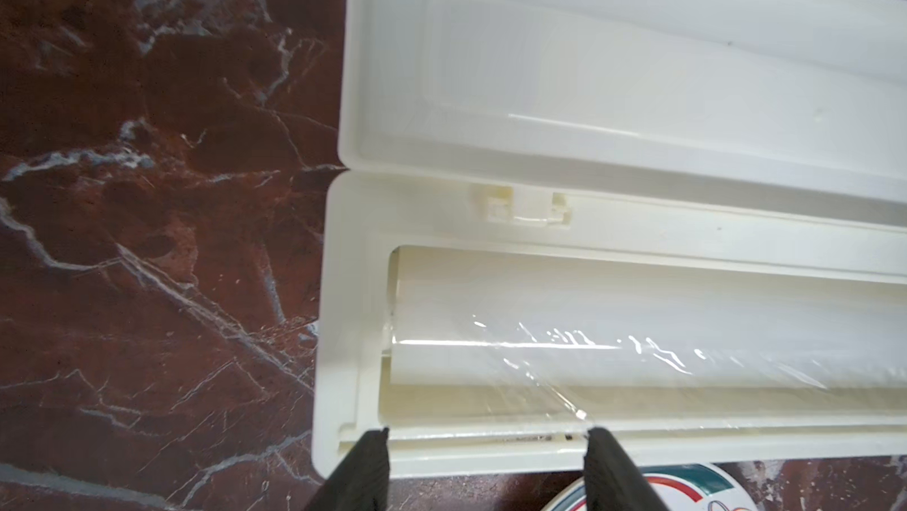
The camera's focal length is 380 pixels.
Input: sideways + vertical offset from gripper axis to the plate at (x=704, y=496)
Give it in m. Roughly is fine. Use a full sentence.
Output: To center the plate at (x=704, y=496) on the tool axis, the gripper moves 0.13 m to the right and 0.15 m down.
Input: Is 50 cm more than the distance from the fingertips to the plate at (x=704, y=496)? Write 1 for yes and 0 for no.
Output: 1
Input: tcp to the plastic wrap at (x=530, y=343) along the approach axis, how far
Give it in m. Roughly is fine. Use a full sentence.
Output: Depth-wise, along the approach, the plastic wrap at (x=530, y=343) lies in front of the fingers by 0.04 m.
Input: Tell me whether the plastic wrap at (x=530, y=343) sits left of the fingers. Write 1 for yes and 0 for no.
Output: 0
